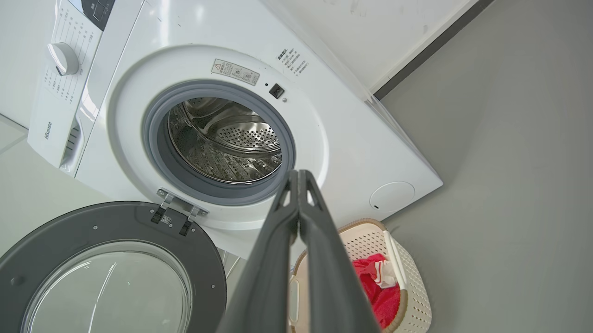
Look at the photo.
how far away is the door at <106, 278> from the camera in this shot
Answer in inches.
18.5 inches
For this photo, is pixel <291, 70> or pixel <494, 17> closer to the camera?
pixel <291, 70>
Checking: how far is pixel <489, 273> from my camera right now (inches)?
16.7 inches
Which is further off, pixel <298, 46> or pixel <370, 52>?
pixel <370, 52>
